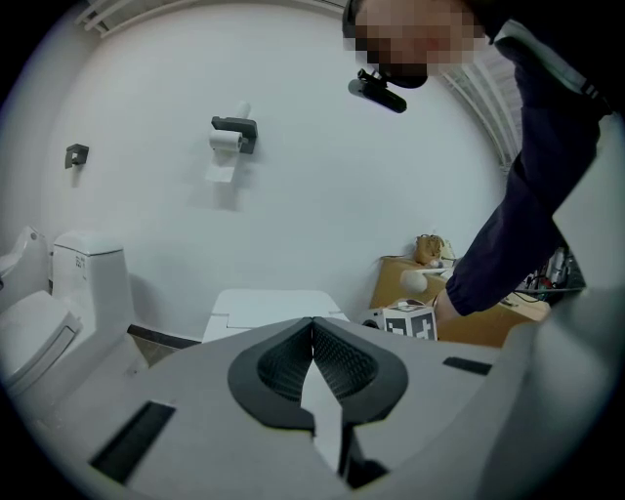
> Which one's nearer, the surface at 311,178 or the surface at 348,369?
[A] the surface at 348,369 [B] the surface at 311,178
A
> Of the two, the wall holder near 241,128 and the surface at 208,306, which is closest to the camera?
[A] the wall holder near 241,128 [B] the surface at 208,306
A
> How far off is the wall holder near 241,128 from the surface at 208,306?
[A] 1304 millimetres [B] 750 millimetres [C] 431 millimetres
B
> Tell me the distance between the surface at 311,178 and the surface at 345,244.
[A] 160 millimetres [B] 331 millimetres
B
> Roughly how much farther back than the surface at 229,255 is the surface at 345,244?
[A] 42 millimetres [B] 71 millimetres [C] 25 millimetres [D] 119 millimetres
D
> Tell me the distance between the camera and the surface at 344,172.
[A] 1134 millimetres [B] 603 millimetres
B
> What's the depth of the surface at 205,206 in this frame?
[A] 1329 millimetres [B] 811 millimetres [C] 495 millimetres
C
